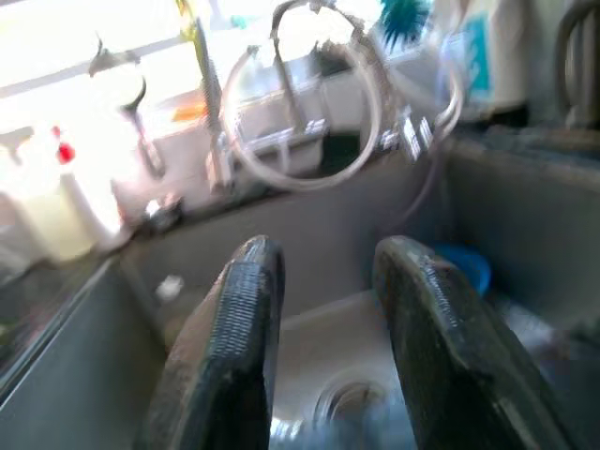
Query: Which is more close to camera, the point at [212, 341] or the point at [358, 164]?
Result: the point at [212, 341]
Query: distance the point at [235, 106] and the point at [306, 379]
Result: roughly 42.7cm
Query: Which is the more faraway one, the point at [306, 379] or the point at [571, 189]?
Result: the point at [306, 379]
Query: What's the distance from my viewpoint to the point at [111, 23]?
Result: roughly 53.7cm
